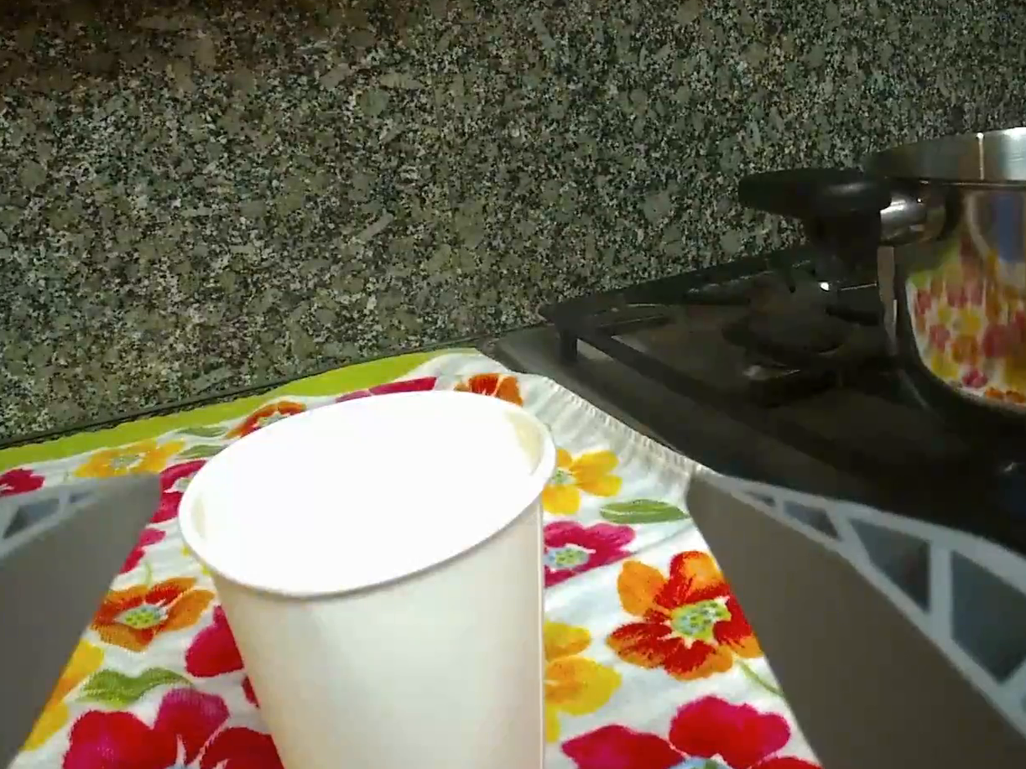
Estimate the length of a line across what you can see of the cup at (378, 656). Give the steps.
True size ≈ 6.5 cm
Edges: (240, 653), (544, 661)
Apparent size = √((544 − 240)² + (661 − 653)²) = 304 px
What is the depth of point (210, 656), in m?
0.295
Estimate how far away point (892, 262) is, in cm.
30.1
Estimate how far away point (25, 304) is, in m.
0.572
